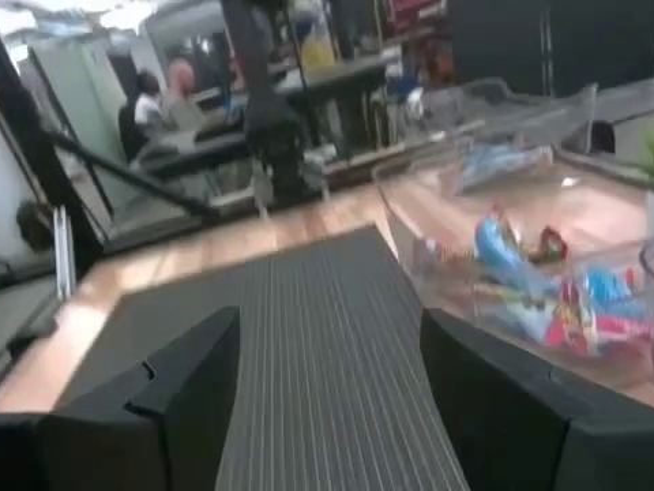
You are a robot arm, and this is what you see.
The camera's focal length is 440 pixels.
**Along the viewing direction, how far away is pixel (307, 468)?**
About 27.7 cm

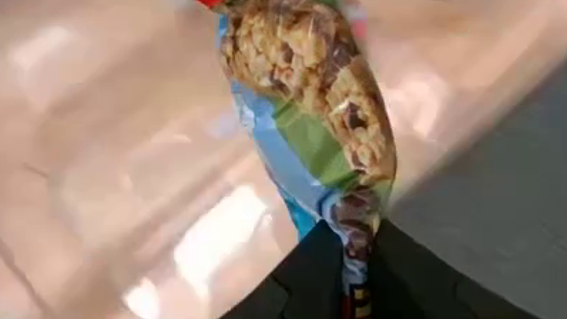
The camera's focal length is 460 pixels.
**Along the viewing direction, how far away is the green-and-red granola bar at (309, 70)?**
About 9.3 cm

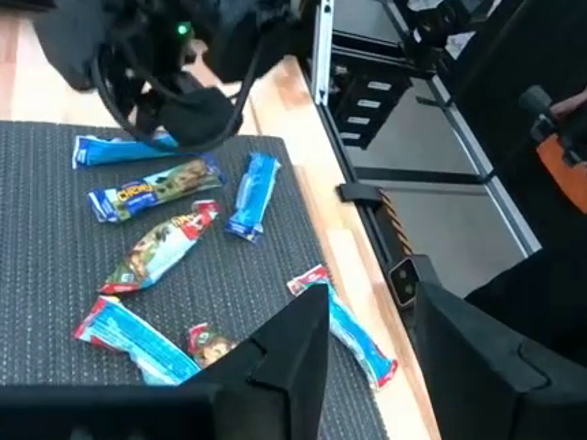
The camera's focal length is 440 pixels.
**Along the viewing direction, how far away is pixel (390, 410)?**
About 41.5 cm

